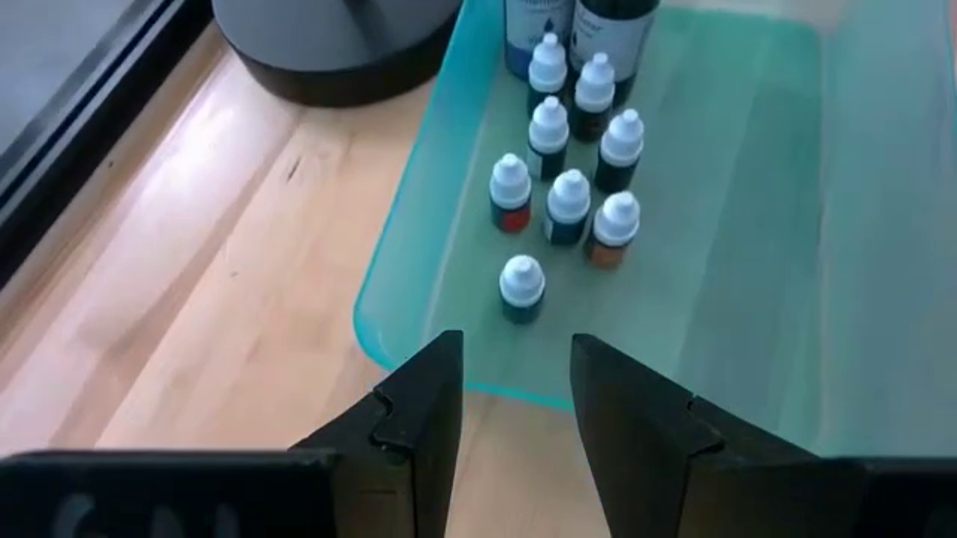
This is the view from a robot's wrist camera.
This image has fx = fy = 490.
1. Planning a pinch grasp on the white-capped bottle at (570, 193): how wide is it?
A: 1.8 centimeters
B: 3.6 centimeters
A
